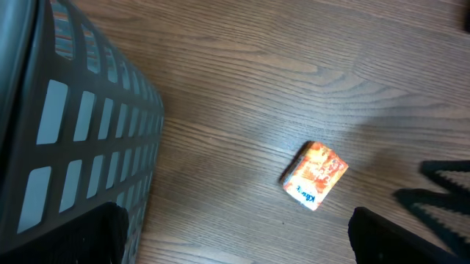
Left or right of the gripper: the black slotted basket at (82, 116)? Left.
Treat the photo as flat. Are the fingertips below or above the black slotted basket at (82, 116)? Below.
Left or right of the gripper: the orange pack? Right.
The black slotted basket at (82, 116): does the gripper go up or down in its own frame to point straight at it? Up.
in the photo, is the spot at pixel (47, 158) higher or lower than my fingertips Higher.
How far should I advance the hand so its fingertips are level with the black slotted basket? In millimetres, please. About 40 millimeters.
